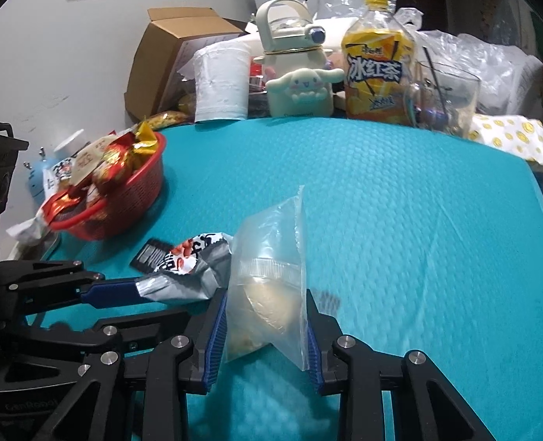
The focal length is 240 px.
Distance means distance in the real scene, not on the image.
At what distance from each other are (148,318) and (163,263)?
0.157ft

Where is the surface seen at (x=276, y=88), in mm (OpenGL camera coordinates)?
(7, 163, -266)

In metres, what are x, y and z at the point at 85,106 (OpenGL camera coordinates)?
(-0.387, 0.248, -0.351)

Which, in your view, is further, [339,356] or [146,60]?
[146,60]

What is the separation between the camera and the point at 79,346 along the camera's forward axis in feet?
0.214

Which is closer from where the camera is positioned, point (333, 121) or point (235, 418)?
point (235, 418)

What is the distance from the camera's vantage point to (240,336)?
0.362 ft

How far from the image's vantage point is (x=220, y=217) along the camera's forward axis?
21.4 cm

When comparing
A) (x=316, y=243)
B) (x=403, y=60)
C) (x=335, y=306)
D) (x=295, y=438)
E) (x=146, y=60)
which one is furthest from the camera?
(x=146, y=60)

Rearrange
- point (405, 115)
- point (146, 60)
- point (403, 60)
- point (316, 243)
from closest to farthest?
point (316, 243), point (403, 60), point (405, 115), point (146, 60)

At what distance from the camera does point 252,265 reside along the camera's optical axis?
0.357 feet

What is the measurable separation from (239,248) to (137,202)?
15.2 cm

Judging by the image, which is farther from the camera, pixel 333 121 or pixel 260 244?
pixel 333 121

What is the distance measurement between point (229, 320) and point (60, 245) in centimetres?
30.2

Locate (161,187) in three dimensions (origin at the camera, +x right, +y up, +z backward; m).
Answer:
(-0.135, 0.042, -0.273)

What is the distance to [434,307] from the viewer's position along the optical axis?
12.2cm

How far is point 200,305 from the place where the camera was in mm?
150

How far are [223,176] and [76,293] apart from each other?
18.4cm

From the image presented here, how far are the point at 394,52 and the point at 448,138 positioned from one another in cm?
11.6

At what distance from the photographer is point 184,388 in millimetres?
61

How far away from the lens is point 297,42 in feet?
0.772

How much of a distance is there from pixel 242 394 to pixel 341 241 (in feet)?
0.405

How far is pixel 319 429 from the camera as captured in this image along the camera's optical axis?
0.292 feet
